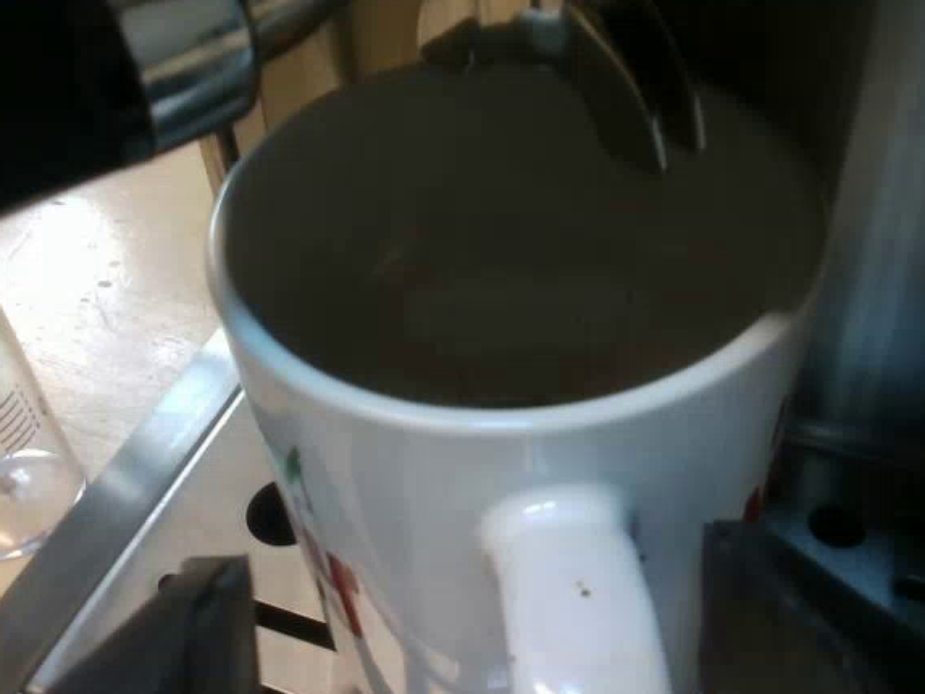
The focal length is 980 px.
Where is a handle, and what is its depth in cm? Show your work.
Pixel: (569, 610)
Edges: (504, 636), (654, 616)
Size in the image = √((654 − 504)² + (636 − 616)²) = 151 px
True size ≈ 1.6 cm
Depth = focal length × true size / size in the image = 980 × 1.6 / 151 = 10.4 cm
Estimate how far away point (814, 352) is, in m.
0.198
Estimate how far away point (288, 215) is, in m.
0.143
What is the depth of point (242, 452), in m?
0.227
